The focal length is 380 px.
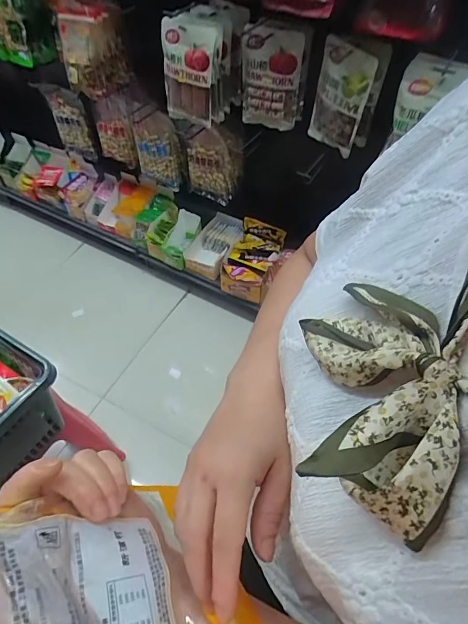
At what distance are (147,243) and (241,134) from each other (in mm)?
520

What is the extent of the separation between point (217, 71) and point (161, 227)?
2.120ft

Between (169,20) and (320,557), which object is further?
(169,20)

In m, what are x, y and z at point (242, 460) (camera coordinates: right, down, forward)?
(0.005, 0.095, 0.241)

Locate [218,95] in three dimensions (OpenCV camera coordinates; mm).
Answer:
(-42, -583, 1015)

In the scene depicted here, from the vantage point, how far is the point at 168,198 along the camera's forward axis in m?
1.569

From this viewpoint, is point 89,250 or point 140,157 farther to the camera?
point 89,250

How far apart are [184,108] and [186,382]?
88.8 centimetres

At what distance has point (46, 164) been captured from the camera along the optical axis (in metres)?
1.731

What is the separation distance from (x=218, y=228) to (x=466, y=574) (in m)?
1.447

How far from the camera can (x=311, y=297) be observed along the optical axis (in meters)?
0.267

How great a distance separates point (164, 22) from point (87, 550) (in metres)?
1.053

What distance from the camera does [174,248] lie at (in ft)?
4.936

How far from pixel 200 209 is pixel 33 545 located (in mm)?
1446

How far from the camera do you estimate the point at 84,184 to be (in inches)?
64.46

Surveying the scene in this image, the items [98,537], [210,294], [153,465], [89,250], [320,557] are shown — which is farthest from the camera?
[89,250]

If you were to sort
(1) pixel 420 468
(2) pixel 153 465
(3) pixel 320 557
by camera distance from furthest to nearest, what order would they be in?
(2) pixel 153 465, (3) pixel 320 557, (1) pixel 420 468

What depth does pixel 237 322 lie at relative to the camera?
5.101 feet

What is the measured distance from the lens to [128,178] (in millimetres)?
1582

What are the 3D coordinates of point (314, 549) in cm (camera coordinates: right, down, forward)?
(4.3, 12.8, 20.3)

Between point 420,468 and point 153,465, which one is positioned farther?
point 153,465

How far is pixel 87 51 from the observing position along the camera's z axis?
1.081 meters

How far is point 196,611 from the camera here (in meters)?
0.240
